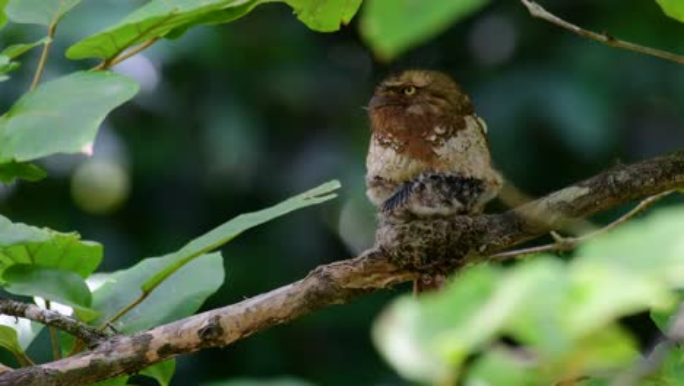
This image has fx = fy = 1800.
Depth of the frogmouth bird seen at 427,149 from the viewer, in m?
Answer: 1.605 meters
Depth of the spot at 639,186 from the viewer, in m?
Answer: 1.405 meters
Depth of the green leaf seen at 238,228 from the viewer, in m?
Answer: 1.236 meters
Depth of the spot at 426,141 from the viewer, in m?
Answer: 1.613 meters
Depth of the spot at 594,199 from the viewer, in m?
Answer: 1.418 meters
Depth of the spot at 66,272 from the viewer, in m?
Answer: 1.337 meters
